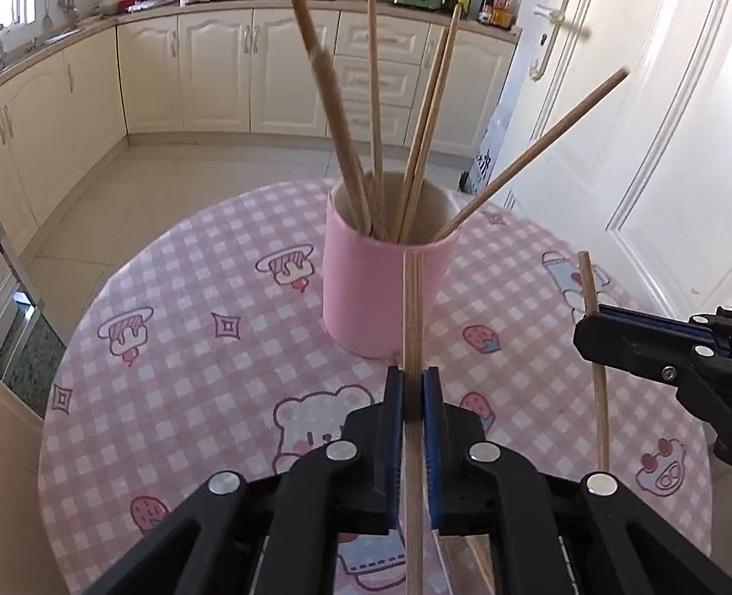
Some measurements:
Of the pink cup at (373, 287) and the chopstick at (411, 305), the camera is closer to the chopstick.
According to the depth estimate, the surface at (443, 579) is 172 millimetres from the camera.
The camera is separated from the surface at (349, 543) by 185 millimetres.
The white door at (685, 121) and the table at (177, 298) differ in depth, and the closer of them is the table.
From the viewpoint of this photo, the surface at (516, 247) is 373 millimetres away.
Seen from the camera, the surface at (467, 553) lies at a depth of 183 millimetres.
